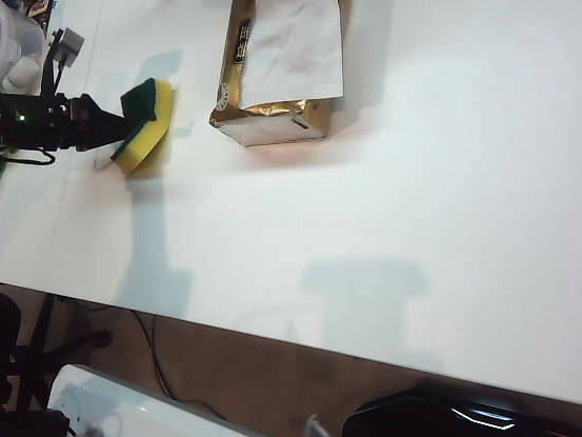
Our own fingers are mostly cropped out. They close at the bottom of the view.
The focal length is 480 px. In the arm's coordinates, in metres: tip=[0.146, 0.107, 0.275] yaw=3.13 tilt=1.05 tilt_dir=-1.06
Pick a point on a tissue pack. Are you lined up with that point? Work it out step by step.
Tissue pack: pixel (291, 120)
Going straight down, the gripper lands at: (524, 411)
Gap right in the image ≈ -0.129 m
Gap up in the image ≈ 0.218 m
Image right, in the arm's axes = (cos(yaw), sin(yaw)) = (cos(3.13), sin(3.13)) = (-1.000, 0.012)
Image up, in the arm's axes = (-sin(yaw), cos(yaw)) = (-0.012, -1.000)
Move = gap right × image right + gap up × image up = -0.129 × (-1.000, 0.012) + 0.218 × (-0.012, -1.000) = (0.126, -0.220) m
Goal = tip + move = (0.146, 0.107) + (0.126, -0.220) = (0.272, -0.113) m
Distance to move = √(0.126² + (-0.220)²) = 0.254 m
Lined up (within 0.02 m)? 0.254 ≥ 0.02, so no
